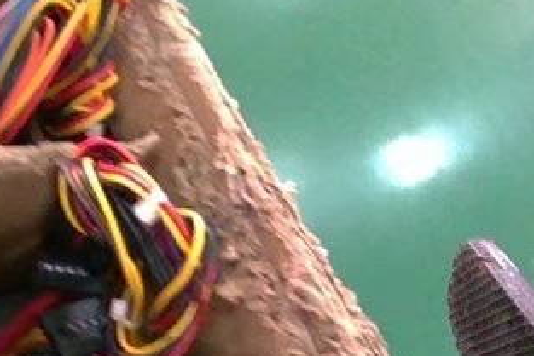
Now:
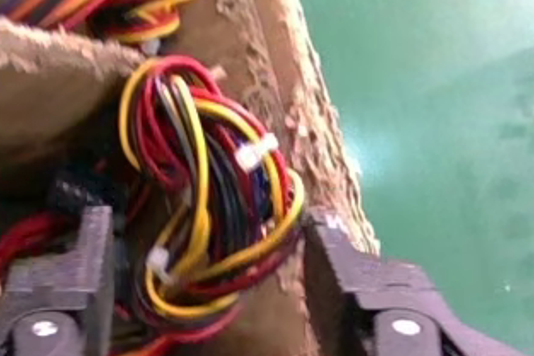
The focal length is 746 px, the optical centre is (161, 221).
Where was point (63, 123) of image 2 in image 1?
[36, 215]
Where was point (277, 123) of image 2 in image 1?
[210, 167]
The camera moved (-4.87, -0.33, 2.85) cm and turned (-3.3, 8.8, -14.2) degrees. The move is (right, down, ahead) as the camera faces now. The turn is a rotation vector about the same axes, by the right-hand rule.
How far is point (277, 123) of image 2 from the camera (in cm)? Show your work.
Match in image 1: (210, 167)
Lens distortion: small
Corrected for the turn = (210, 167) rotated by (3.3, -8.8, 14.2) degrees = (113, 124)
Shift in x = 113 − 277 = -164 px
Pixels from centre = 113 − 161 = -48 px
Depth = (focal length × move right − pixels from centre × move ahead) ÷ shift = (746 × (-4.87) − (-48) × 2.85) ÷ (-164) = (-3633.02 − (-136.8)) ÷ (-164) = -3496.22 ÷ (-164) = 21.3 cm
